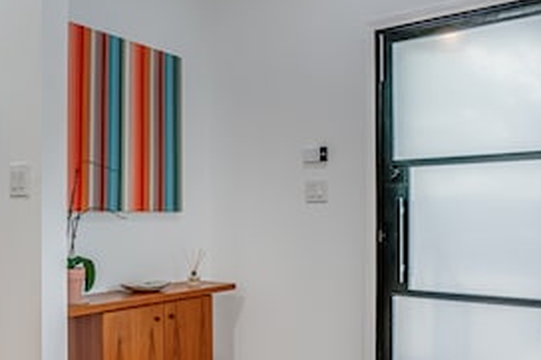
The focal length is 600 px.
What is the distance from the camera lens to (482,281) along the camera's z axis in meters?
3.04

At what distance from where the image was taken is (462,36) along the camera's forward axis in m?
3.15

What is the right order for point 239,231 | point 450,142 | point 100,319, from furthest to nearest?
point 239,231
point 450,142
point 100,319

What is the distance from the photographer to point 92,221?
10.3ft

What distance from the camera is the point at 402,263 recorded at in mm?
3224

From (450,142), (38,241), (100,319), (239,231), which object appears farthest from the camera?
(239,231)

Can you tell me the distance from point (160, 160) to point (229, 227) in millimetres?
645

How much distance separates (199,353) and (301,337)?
2.00 ft

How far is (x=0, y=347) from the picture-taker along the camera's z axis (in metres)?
2.30

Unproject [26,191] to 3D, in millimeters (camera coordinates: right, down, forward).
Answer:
(-953, 47, 2215)

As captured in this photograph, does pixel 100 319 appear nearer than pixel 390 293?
Yes

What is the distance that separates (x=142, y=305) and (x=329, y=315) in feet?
3.60

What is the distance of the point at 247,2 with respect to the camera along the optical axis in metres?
3.84

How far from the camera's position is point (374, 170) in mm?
3285

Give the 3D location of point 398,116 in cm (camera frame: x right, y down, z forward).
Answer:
(64, -32, 330)

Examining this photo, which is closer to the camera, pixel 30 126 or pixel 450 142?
pixel 30 126

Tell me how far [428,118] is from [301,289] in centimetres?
115

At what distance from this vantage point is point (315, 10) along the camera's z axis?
3.55m

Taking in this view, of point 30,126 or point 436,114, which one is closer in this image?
point 30,126

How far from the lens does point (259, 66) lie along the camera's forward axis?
3751 mm

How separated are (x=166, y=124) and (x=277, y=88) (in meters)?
0.70

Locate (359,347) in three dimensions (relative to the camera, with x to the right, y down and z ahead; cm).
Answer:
(45, 90, 329)

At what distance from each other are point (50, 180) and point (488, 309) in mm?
2112
